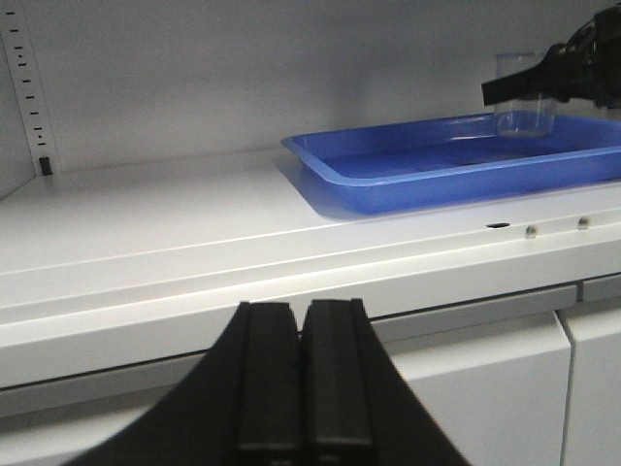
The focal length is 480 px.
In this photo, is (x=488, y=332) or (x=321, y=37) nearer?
(x=488, y=332)

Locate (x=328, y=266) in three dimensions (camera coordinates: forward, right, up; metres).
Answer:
(0.296, 0.018, -0.034)

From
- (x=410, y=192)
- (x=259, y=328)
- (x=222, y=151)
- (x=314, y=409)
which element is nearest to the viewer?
(x=314, y=409)

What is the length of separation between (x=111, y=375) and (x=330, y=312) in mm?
201

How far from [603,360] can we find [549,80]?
21.5cm

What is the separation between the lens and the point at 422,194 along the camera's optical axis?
35.8 centimetres

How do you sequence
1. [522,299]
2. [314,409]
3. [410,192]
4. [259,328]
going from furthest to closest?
[410,192], [522,299], [259,328], [314,409]

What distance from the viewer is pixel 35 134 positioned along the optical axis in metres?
0.617

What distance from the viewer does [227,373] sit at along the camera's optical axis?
0.083m

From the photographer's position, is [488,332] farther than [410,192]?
No

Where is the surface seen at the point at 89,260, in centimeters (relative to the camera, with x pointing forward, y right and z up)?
(32.7, -14.2, -3.3)

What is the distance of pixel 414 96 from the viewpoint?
719mm

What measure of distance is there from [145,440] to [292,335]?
0.038 meters

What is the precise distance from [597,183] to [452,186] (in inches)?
5.38

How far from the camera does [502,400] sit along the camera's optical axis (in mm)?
322

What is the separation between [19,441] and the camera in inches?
10.42

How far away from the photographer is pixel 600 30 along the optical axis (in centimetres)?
34.1

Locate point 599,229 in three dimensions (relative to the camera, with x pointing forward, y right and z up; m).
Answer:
(0.325, 0.201, -0.012)

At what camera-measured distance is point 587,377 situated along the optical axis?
0.334 meters

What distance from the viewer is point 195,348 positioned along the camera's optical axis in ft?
0.871

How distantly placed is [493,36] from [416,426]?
76.1 centimetres

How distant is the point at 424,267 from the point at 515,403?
0.405ft

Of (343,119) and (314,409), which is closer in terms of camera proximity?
(314,409)
